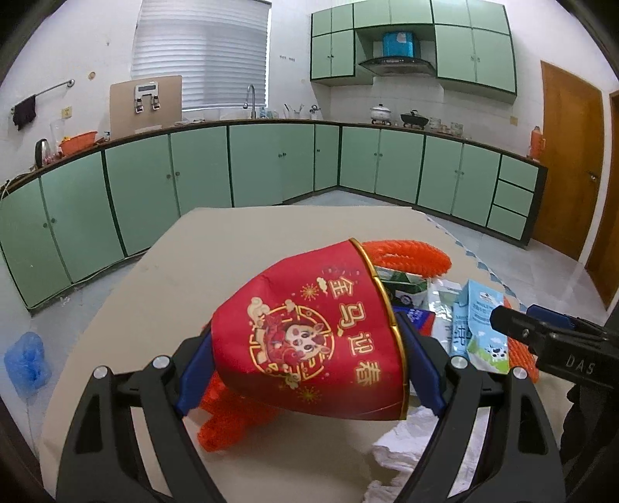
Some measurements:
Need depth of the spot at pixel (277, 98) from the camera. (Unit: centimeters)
215.9 cm

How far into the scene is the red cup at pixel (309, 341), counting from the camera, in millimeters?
91 mm

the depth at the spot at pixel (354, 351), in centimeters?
8.7 cm

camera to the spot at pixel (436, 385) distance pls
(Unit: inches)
2.5 in

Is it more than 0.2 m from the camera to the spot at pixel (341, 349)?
no

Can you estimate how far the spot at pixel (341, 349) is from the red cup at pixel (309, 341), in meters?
0.013 m

